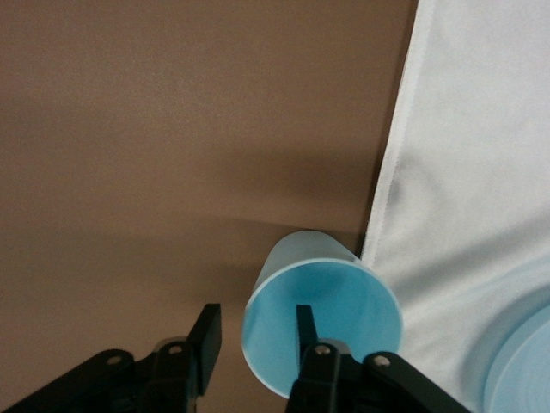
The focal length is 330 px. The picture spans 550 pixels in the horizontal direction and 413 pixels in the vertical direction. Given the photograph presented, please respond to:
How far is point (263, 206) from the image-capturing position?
0.746 feet

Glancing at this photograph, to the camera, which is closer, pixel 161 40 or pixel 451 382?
pixel 161 40

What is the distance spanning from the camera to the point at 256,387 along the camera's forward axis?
0.258 metres

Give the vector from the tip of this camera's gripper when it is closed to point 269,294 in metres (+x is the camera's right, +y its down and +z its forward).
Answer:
(0.005, -0.005, 0.063)

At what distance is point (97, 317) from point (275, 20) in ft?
0.782

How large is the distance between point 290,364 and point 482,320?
0.529 ft

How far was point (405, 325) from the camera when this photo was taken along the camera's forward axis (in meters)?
0.248

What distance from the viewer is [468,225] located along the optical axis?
0.761ft

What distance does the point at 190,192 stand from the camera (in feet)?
0.736

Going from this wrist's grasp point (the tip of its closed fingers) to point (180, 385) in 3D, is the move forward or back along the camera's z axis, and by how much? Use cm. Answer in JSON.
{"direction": "back", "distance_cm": 7.3}

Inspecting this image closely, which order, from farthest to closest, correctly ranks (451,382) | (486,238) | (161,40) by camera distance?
(451,382)
(486,238)
(161,40)

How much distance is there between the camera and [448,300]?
244 mm

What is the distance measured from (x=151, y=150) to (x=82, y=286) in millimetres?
112

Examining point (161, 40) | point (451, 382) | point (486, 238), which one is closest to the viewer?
point (161, 40)

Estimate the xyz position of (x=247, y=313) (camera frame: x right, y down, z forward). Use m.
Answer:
(-0.015, 0.050, 0.162)

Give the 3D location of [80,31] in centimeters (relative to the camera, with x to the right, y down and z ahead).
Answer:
(-12.0, -10.9, 20.1)

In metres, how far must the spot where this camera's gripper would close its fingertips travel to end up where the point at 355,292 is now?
0.083

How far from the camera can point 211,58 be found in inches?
8.12

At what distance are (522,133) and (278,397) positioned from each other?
0.259 metres

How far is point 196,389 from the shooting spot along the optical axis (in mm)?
119

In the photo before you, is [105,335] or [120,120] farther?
[105,335]

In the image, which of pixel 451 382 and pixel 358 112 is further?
pixel 451 382

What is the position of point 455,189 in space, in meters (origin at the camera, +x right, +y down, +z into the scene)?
(0.121, -0.014, 0.226)

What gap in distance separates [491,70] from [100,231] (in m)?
0.279

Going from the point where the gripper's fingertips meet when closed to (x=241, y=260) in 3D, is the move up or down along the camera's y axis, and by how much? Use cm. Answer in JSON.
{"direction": "up", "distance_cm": 2.7}

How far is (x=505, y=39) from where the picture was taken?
0.207 m

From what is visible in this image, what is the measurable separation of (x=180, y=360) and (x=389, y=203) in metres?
0.169
